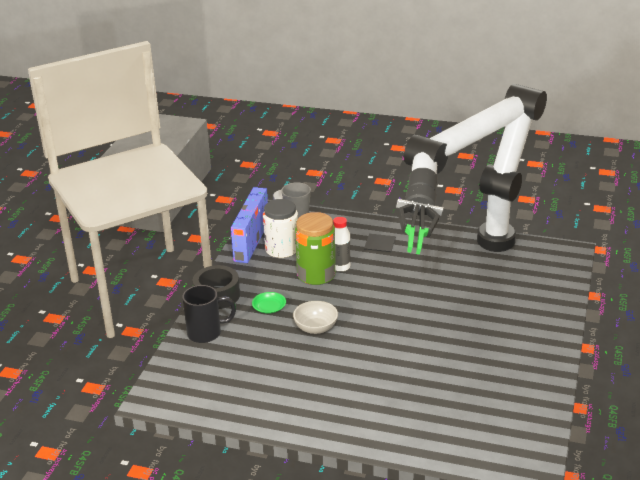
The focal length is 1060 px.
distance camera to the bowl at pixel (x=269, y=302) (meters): 2.36
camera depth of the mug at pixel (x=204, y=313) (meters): 2.21
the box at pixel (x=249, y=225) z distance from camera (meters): 2.47
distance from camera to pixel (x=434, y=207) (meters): 2.23
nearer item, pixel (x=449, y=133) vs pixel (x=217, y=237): pixel (x=449, y=133)
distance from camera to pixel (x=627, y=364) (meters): 3.45
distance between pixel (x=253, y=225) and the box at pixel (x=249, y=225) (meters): 0.03
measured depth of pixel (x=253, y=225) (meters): 2.50
